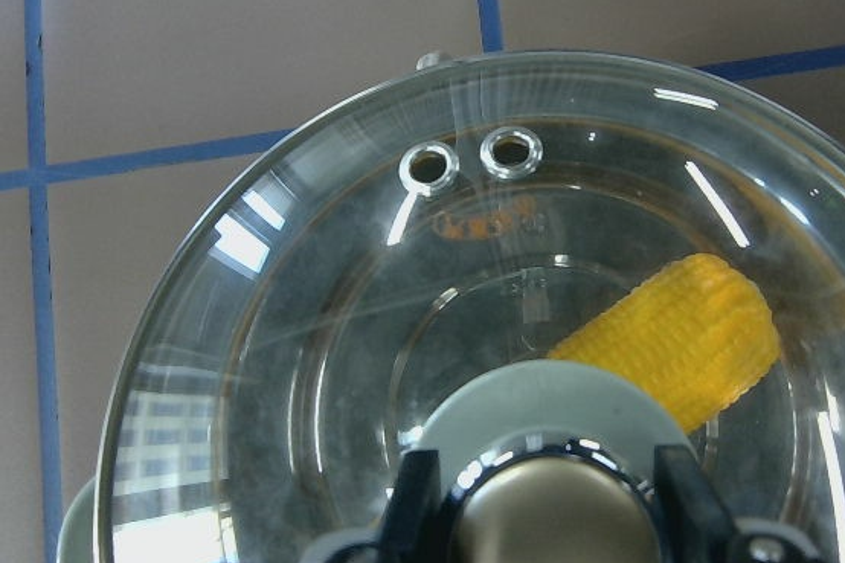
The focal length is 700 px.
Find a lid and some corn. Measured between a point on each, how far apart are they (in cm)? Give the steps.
Lid: pixel (476, 203), depth ≈ 23.7 cm
Corn: pixel (693, 336), depth ≈ 23.1 cm
Gap across the image ≈ 8.4 cm
Depth gap = 23.7 - 23.1 = 0.6 cm
Total distance = √(gap across the image² + depth gap²) = √(8.4² + 0.6²) = 8.4 cm
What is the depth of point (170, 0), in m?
0.37
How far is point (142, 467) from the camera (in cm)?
20.1
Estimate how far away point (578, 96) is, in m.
0.21
